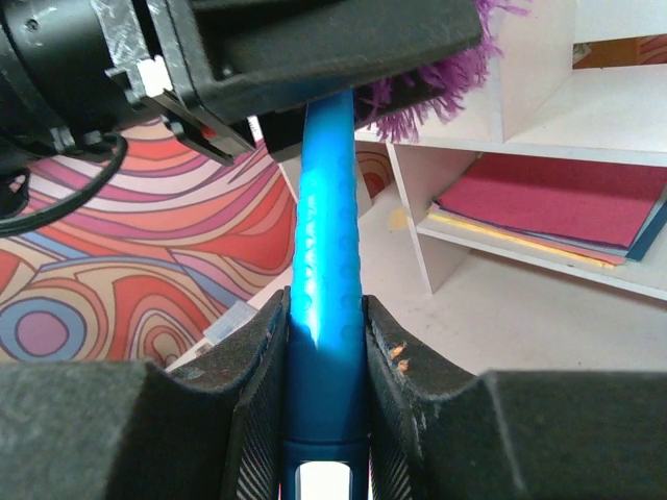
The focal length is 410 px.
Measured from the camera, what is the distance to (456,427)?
4.4 cm

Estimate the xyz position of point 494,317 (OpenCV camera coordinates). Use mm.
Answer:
(204, 79, 518)

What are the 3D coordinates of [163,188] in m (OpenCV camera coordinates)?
(-0.262, -0.103, 0.635)

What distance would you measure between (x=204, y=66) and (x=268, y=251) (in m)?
0.69

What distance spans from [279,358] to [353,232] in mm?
47

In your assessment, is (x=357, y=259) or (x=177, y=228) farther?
(x=177, y=228)

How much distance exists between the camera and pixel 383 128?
184 mm

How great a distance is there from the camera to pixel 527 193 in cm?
46.9

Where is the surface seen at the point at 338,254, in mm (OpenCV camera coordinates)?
(2, 0, 120)

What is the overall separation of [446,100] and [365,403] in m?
0.12

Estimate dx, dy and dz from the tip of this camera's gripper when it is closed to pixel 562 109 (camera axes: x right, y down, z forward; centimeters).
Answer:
(20.3, -14.4, 21.0)

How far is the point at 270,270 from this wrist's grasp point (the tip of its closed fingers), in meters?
0.67

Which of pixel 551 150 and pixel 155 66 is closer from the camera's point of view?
pixel 155 66

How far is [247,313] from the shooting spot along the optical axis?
2.195 feet

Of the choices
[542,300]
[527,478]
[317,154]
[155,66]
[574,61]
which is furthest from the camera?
[542,300]

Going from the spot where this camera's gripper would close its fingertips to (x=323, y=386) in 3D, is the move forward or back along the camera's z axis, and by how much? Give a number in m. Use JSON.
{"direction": "back", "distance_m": 0.047}

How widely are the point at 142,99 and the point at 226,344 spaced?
72mm

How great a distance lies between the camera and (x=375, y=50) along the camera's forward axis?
0.11 metres

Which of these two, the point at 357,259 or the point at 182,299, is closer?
the point at 357,259

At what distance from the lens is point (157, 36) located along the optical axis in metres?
0.11

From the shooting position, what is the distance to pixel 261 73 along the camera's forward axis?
0.11 meters

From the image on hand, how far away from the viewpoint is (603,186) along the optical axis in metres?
0.43

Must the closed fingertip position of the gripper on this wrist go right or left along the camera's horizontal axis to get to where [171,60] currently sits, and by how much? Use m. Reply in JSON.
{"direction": "left", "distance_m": 0.038}

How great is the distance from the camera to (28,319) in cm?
57.1

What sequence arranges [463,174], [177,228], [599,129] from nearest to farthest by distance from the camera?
[599,129] < [463,174] < [177,228]

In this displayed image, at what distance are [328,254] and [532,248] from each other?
362 mm

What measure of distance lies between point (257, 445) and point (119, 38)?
0.11 meters
